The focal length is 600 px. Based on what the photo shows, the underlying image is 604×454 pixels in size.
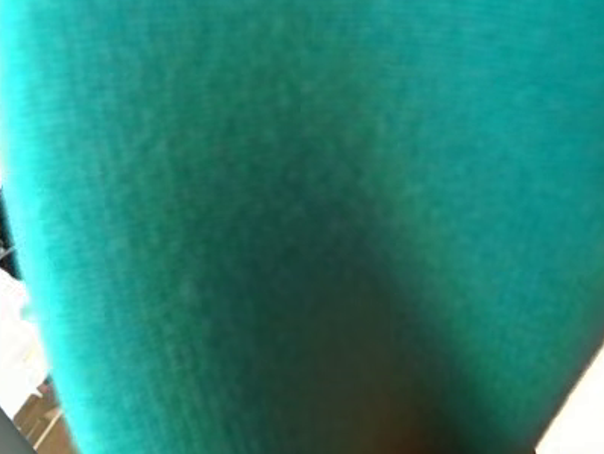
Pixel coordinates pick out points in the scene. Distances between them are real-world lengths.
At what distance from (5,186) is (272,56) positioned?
2.3 centimetres

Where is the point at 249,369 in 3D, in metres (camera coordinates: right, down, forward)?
(-0.004, 0.012, 0.049)

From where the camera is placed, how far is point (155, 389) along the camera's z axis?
0.155 ft

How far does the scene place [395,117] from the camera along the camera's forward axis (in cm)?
4.8

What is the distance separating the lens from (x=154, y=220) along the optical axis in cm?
4.5

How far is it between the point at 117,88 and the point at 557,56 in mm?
34

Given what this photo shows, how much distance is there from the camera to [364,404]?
53 millimetres

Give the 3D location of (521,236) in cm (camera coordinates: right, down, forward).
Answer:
(1.9, 0.1, 5.2)

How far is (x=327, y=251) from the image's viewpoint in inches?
1.96

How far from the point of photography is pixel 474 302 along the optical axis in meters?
0.054

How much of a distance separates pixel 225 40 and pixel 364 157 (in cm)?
1.4

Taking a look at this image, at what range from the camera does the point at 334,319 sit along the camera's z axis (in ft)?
0.167

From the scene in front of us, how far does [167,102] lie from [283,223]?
1.3 centimetres

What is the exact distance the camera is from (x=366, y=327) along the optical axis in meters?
0.052

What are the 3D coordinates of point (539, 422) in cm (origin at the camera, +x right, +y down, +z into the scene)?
(2.4, 2.0, 6.0)

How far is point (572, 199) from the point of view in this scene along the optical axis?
2.04 inches
